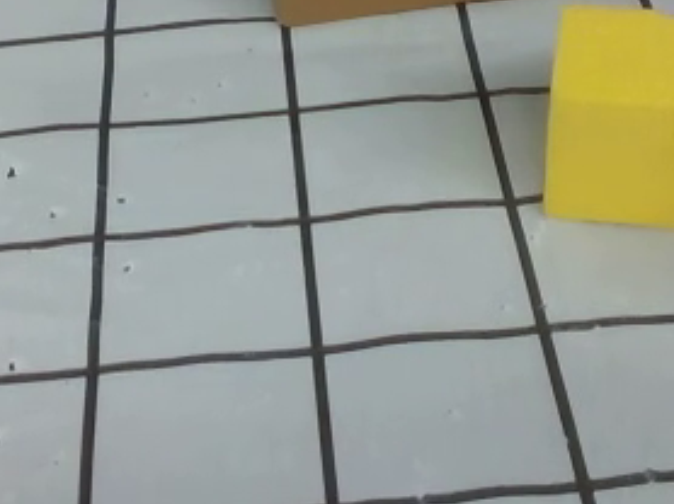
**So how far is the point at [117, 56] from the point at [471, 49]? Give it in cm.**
The 3D distance between the point at [117, 56] and the point at [471, 49] comes to 10 centimetres.

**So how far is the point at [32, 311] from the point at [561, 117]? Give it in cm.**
The 3D distance between the point at [32, 311] and the point at [561, 117] comes to 13 centimetres.

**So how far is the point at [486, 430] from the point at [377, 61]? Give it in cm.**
The 3D distance between the point at [486, 430] and the point at [377, 61] comes to 13 centimetres.

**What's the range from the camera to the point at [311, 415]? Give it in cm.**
The camera sees the point at [311, 415] at a depth of 31 centimetres.

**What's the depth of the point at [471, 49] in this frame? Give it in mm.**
The camera is separated from the point at [471, 49] by 393 millimetres.

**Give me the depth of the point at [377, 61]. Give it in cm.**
From the viewpoint of this photo, the point at [377, 61] is 39 centimetres away.

